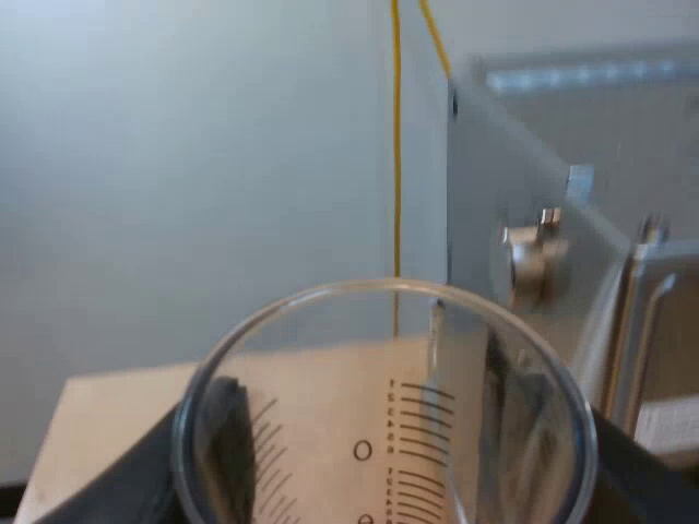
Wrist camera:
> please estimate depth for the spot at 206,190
1038mm
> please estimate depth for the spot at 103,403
660mm
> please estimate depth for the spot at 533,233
298mm
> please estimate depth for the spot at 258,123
1000mm
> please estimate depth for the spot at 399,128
1028mm
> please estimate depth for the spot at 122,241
1058mm
